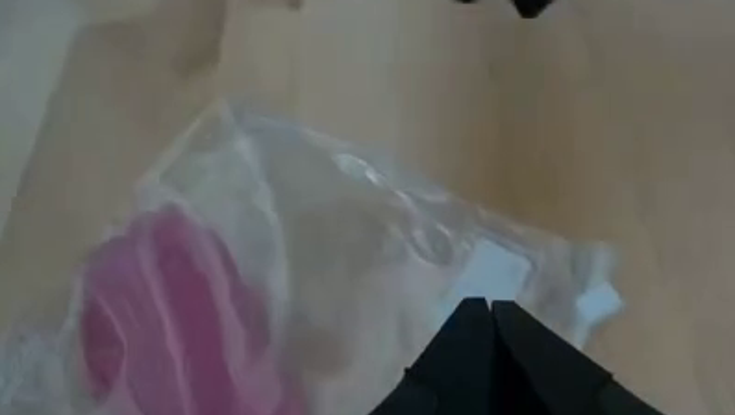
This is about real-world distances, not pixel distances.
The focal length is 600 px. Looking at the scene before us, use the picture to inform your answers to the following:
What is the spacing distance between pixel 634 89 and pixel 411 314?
13.6 cm

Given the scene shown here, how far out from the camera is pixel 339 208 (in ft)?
0.777

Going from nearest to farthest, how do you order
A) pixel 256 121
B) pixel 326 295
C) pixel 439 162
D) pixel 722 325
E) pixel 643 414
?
pixel 643 414 < pixel 722 325 < pixel 326 295 < pixel 439 162 < pixel 256 121

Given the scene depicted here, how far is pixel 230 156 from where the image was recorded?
0.876ft

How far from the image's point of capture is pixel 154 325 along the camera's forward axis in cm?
22.1

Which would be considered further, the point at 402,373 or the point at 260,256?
the point at 260,256

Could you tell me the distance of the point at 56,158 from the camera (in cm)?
28.9

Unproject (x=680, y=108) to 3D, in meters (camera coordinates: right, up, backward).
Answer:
(0.128, 0.041, -0.235)

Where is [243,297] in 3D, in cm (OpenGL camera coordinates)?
(-4.4, -3.3, -22.2)

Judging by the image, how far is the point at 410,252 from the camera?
0.219 metres

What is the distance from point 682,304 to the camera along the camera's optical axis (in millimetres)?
189

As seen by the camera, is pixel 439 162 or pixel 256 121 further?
pixel 256 121

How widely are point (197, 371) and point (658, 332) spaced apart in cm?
15.3

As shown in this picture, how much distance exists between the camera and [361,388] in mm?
195

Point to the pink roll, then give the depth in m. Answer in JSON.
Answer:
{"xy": [176, 330], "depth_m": 0.217}

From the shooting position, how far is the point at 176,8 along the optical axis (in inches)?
13.40

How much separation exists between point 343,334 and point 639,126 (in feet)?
0.469

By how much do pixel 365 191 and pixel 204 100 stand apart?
0.101 m
